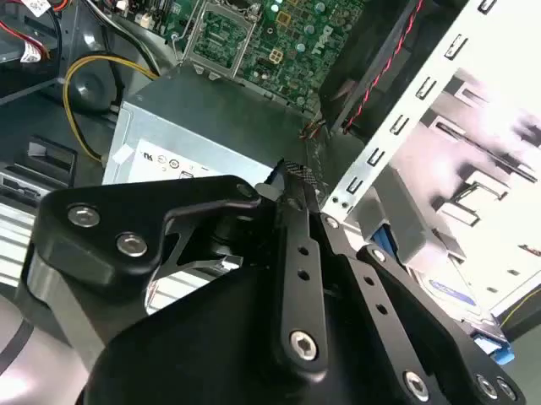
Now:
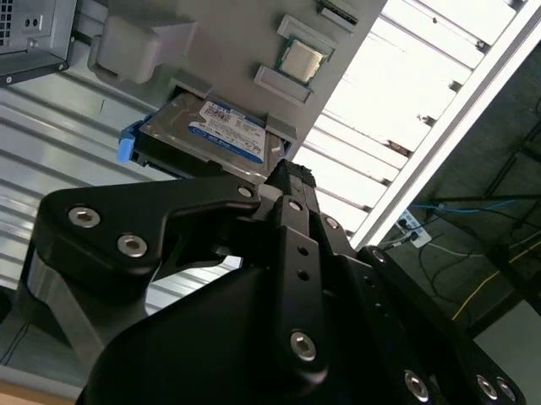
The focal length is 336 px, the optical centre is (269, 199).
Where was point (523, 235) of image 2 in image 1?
out of view
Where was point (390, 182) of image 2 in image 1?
[520, 272]
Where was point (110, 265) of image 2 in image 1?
on the gripper
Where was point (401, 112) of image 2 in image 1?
out of view
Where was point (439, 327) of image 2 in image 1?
on the gripper
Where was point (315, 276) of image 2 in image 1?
on the gripper
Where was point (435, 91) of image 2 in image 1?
out of view
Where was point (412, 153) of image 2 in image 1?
out of view
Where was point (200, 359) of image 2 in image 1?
on the gripper
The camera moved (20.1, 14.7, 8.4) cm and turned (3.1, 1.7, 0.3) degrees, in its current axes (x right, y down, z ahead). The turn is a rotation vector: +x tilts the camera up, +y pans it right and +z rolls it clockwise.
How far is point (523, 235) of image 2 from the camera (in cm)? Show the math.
Same point in image 1: out of view, so can't triangulate
Depth ~ 136.2 cm
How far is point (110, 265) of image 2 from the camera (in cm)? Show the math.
Same point in image 1: it moves with the camera, so can't triangulate
Depth ~ 6.8 cm
